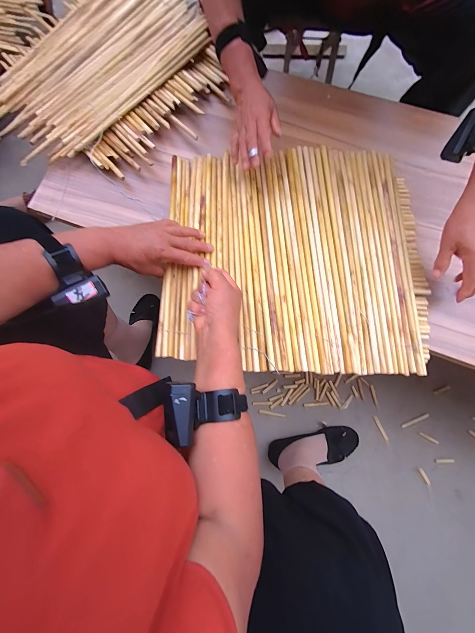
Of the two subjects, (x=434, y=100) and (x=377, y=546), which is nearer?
(x=377, y=546)

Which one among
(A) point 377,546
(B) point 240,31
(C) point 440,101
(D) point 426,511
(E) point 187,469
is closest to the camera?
(E) point 187,469

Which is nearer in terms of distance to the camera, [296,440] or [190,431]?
[190,431]

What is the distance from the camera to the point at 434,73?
1.956 ft

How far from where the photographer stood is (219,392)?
1.036 ft

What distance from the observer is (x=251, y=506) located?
0.897 ft

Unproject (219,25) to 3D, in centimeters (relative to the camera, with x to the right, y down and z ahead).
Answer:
(-3.1, -50.7, 47.2)

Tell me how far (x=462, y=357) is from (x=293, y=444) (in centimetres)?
39.8

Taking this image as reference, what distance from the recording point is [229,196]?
0.53m

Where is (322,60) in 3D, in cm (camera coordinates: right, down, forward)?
(27.4, -82.2, 87.0)

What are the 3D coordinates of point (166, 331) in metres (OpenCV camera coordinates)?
(-0.113, 0.024, 0.435)

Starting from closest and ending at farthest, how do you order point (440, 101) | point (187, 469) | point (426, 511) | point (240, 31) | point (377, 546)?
point (187, 469) → point (377, 546) → point (240, 31) → point (440, 101) → point (426, 511)

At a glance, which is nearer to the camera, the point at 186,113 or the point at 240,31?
the point at 240,31

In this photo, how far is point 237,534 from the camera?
252mm

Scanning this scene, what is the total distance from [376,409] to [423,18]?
0.86m

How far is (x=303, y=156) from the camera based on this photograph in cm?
54.9

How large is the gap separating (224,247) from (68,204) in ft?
1.22

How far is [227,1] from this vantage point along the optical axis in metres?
0.45

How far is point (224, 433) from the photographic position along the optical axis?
303 millimetres

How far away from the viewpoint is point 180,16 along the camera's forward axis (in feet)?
2.00

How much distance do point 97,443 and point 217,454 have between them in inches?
4.90

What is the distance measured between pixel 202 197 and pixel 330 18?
584 millimetres

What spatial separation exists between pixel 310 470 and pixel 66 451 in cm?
49.7
